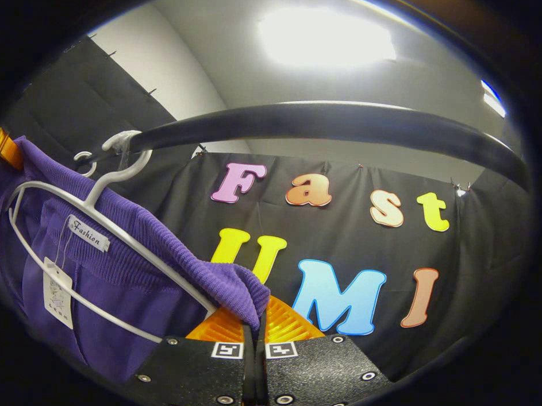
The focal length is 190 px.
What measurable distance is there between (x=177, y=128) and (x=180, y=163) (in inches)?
51.49

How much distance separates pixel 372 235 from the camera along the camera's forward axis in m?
0.72

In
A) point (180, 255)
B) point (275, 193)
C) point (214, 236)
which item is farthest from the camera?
point (275, 193)

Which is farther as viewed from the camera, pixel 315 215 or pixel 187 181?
pixel 187 181

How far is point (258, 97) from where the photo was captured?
186.0cm

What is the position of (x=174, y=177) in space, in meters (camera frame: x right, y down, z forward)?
(-0.678, -0.214, 1.170)

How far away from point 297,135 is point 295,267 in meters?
0.69

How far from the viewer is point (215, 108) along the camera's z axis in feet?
6.02

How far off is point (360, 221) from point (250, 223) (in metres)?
0.52

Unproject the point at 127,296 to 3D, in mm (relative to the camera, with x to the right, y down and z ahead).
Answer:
(-124, 93, 106)

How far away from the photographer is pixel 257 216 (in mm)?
914

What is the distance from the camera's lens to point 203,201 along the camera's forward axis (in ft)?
3.38

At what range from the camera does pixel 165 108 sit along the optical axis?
40.85 inches

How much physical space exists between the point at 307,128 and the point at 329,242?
73.8cm

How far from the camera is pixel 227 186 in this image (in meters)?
1.08

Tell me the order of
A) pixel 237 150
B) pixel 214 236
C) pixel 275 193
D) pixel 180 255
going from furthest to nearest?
pixel 237 150
pixel 275 193
pixel 214 236
pixel 180 255

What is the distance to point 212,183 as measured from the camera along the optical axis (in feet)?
3.66

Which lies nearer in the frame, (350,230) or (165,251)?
(165,251)

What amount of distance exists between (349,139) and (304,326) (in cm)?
11.1

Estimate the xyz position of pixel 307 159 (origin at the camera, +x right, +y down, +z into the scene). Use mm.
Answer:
(236, -318, 1145)

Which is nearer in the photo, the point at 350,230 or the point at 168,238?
the point at 168,238

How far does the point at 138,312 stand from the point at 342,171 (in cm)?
111.8

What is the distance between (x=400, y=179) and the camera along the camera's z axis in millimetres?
903
